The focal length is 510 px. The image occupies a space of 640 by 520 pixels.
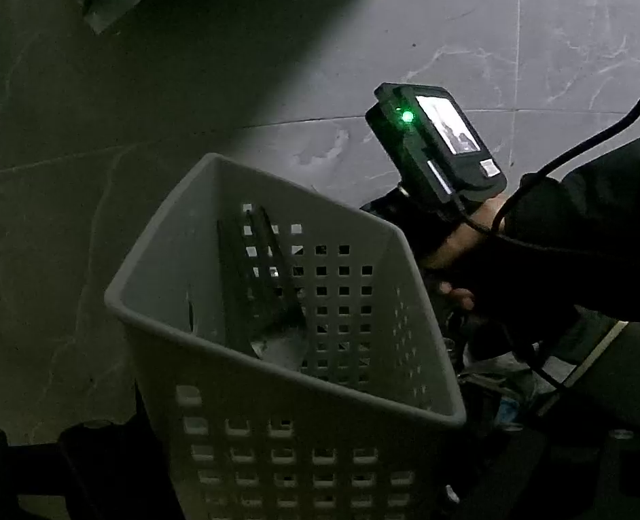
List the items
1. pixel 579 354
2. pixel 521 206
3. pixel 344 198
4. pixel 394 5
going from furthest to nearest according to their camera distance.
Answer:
pixel 344 198, pixel 394 5, pixel 579 354, pixel 521 206

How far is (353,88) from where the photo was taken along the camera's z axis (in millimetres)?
406

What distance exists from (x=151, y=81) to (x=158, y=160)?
0.064 meters

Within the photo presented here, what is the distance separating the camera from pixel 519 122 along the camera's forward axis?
471 mm

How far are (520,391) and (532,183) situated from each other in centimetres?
13.8

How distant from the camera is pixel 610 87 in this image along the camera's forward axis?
1.604 feet

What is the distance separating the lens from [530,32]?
432 millimetres

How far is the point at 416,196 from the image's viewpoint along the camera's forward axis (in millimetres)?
294

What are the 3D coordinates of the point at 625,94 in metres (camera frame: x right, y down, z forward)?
(0.362, -0.199, 0.501)

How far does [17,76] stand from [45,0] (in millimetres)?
61

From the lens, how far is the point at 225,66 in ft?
1.198

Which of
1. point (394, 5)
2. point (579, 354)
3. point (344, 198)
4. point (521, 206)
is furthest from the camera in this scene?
point (344, 198)

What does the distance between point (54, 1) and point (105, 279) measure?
23.3 cm

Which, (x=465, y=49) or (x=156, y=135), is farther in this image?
(x=465, y=49)

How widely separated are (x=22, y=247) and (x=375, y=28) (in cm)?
34.2

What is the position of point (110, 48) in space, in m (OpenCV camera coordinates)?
(-0.153, -0.158, 0.330)

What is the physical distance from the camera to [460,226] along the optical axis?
0.301 metres

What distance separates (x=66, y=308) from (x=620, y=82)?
0.630 metres

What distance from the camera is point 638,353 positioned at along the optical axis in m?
0.347

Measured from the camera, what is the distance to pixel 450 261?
0.312 metres

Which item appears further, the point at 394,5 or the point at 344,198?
the point at 344,198

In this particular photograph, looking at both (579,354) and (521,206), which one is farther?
(579,354)

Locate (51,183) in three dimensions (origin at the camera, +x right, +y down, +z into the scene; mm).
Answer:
(-210, -62, 357)
